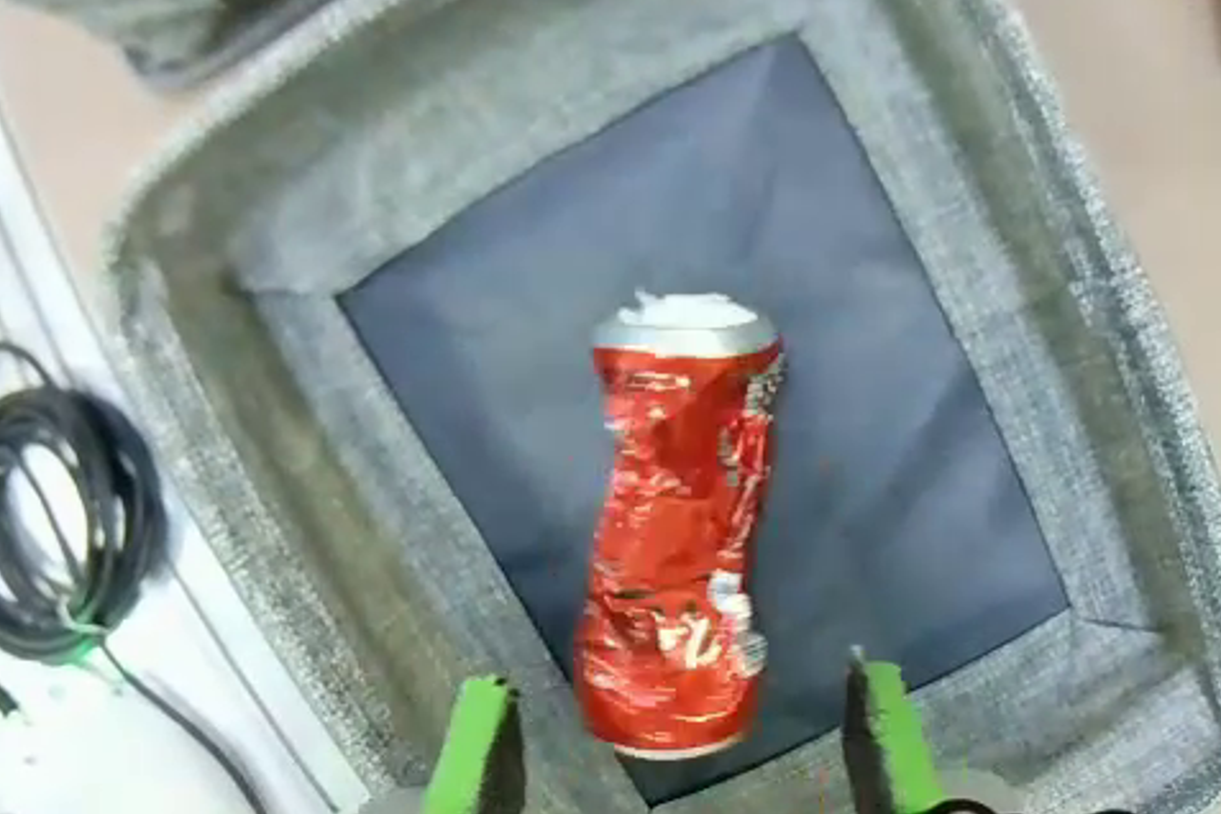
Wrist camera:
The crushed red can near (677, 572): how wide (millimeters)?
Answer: ~40 millimeters.
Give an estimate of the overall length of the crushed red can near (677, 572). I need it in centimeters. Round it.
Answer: ~12 centimeters.
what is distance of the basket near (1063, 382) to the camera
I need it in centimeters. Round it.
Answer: ~26 centimeters.
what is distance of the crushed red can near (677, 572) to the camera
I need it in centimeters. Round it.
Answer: ~23 centimeters.
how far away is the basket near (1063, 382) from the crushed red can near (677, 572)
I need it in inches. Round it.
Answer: ~5 inches.
